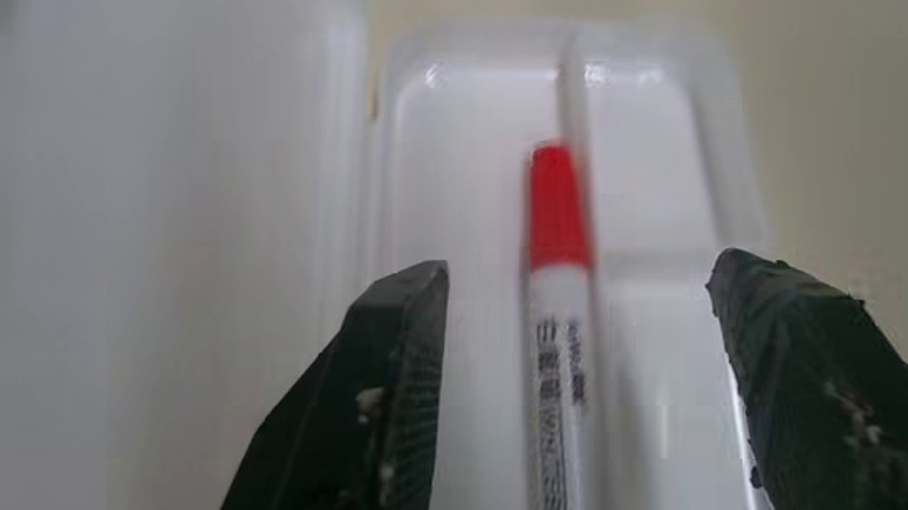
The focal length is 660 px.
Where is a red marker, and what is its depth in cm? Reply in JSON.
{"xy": [565, 409], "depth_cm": 13.3}
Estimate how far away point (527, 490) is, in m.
0.139
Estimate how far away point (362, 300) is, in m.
0.081
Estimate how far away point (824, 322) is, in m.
0.074
